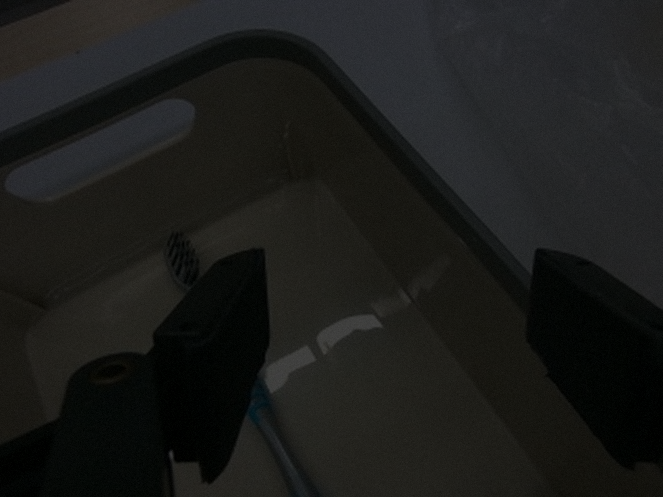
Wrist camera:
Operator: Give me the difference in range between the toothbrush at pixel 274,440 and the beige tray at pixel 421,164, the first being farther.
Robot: about 4.0cm
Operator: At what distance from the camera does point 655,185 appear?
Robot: about 24.0cm
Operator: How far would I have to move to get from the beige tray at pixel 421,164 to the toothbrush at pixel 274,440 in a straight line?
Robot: about 13.0cm
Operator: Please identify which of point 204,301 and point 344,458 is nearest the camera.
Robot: point 204,301
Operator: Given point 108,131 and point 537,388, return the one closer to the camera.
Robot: point 537,388
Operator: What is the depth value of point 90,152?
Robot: about 28.8cm
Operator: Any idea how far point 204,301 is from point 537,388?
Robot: about 12.7cm
